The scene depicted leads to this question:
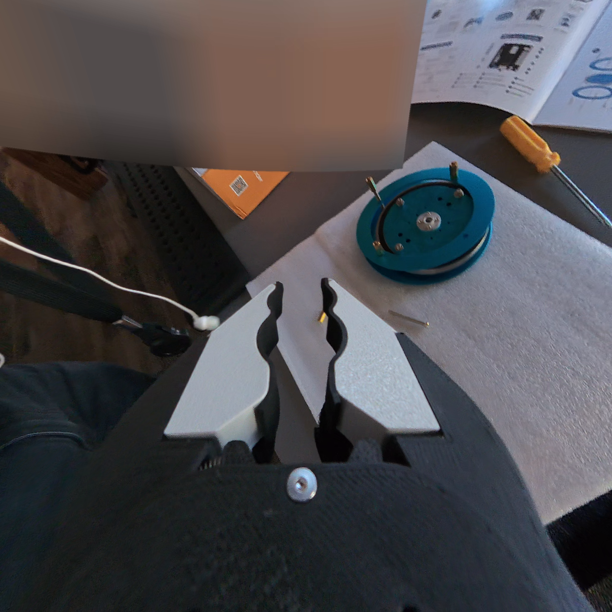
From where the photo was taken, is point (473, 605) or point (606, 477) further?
point (606, 477)

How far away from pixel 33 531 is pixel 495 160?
1.624 ft

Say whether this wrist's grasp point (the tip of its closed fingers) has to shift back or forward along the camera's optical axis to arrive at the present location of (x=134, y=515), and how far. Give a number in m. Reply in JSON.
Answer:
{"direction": "back", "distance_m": 0.107}

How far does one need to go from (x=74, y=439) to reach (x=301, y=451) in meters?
0.21

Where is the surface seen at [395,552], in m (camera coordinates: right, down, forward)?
(0.015, 0.040, 0.042)

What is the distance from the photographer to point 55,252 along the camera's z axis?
0.21m

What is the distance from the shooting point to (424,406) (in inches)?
2.73

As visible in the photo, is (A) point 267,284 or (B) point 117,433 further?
(A) point 267,284

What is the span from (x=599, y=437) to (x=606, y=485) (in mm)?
28

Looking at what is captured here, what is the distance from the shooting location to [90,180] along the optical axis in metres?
2.08

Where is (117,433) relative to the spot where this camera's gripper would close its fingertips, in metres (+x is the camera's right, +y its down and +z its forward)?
(-0.045, 0.045, -0.090)

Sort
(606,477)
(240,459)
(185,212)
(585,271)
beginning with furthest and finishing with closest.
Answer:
(185,212) > (585,271) > (606,477) > (240,459)

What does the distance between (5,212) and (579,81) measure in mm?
536

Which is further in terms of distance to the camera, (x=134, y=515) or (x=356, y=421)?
(x=356, y=421)

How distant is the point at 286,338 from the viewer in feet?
0.92

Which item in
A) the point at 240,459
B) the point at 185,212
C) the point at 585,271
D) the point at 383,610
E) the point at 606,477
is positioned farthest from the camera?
the point at 185,212

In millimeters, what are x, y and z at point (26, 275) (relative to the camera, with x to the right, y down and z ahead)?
(-216, -23, 199)

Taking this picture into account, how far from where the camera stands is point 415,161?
0.30 m

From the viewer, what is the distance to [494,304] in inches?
8.63

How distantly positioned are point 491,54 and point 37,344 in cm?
263.9

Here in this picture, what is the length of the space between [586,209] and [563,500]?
0.23 metres

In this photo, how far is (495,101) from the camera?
0.27m

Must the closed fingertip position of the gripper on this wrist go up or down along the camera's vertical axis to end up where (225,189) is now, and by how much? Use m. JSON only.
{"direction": "up", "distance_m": 0.133}

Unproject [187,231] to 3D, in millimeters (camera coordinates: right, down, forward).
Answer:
(-174, -109, 377)

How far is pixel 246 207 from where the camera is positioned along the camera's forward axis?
36.1 centimetres

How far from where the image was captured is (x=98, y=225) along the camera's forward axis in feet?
6.51

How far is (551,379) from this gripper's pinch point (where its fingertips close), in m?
0.20
